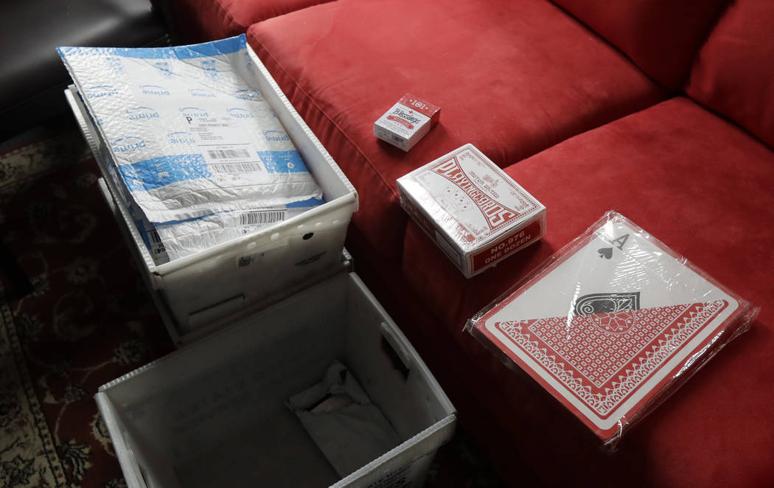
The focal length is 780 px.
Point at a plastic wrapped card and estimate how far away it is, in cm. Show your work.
Pixel: (612, 325)
Opposite edges: (470, 332), (756, 309)
Apparent size = √((756 - 470)² + (332 - 309)²) = 287 px
Real size ≈ 33.5 cm
Depth = focal length × real size / apparent size = 780 × 33.5 / 287 = 91.0 cm
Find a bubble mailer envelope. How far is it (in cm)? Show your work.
Pixel: (190, 128)
Opposite edges: (60, 47), (311, 200)
Apparent size = √((311 - 60)² + (200 - 47)²) = 294 px
Real size ≈ 38.6 cm
Depth = focal length × real size / apparent size = 780 × 38.6 / 294 = 102.4 cm
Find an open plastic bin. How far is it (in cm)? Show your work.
Pixel: (260, 249)
Opposite edges: (144, 273), (355, 196)
Apparent size = √((355 - 144)² + (273 - 196)²) = 225 px
Real size ≈ 29.0 cm
Depth = focal length × real size / apparent size = 780 × 29.0 / 225 = 100.5 cm
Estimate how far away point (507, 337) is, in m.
0.911
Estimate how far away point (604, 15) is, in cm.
124.9
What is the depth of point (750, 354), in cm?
89.8
